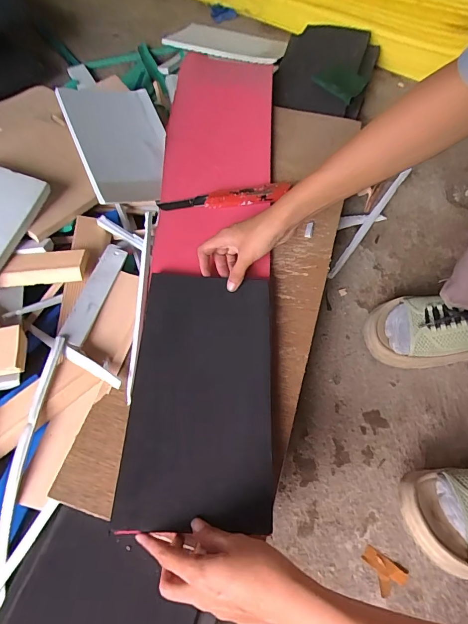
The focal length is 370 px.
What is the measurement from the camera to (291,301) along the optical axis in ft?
1.61

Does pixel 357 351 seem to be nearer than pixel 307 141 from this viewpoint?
Yes

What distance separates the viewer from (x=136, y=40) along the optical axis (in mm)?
1019

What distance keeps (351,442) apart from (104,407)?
31.0 centimetres

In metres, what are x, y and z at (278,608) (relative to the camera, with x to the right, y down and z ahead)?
(0.032, 0.211, 0.260)

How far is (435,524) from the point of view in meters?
0.40

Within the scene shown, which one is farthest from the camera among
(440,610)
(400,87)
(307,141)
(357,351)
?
(400,87)

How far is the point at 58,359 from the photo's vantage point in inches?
17.05

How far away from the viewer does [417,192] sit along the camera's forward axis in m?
0.67

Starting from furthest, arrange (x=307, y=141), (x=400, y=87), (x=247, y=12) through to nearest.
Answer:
1. (x=247, y=12)
2. (x=400, y=87)
3. (x=307, y=141)

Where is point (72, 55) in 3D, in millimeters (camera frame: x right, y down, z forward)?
(-388, -616, 881)

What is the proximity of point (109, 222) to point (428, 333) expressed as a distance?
0.47 meters

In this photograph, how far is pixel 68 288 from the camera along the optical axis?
19.08 inches

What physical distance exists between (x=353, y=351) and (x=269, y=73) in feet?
2.15

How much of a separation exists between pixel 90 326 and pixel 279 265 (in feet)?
0.87

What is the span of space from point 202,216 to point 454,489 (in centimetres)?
47.3

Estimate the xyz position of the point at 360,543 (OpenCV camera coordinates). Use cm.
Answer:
(14.5, 26.5, 42.0)

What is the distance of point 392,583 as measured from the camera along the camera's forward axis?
40.0cm

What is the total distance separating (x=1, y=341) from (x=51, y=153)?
1.045 ft

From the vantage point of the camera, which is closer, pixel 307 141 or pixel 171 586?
pixel 171 586

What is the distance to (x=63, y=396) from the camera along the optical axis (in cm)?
42.6

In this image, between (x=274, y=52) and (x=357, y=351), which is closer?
(x=357, y=351)

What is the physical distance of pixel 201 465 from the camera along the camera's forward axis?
382mm
